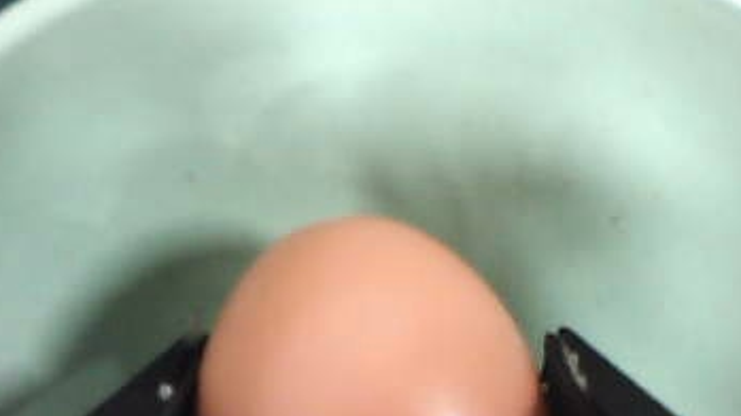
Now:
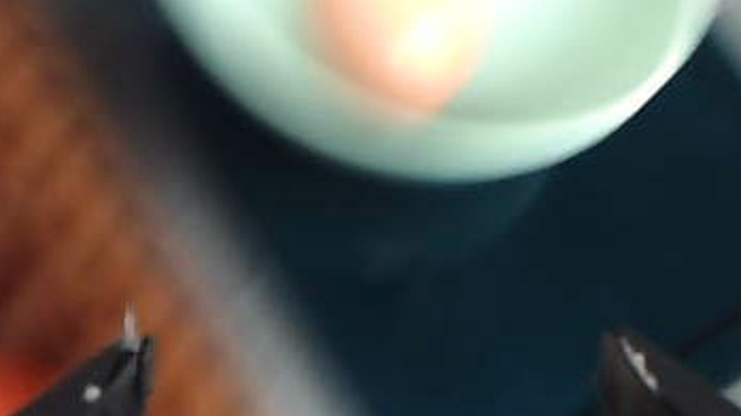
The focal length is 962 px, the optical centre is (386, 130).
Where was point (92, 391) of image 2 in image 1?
on the gripper
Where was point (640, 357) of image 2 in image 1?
on the gripper
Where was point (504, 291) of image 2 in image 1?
out of view
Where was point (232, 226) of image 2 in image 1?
out of view
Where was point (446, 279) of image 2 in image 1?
out of view
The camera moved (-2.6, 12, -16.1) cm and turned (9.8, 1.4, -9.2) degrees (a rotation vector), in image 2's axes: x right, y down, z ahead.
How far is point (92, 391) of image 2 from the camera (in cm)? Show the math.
Same point in image 1: it moves with the camera, so can't triangulate
Estimated depth ≈ 10.8 cm
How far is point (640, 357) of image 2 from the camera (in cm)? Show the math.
Same point in image 1: it moves with the camera, so can't triangulate
Estimated depth ≈ 11.6 cm
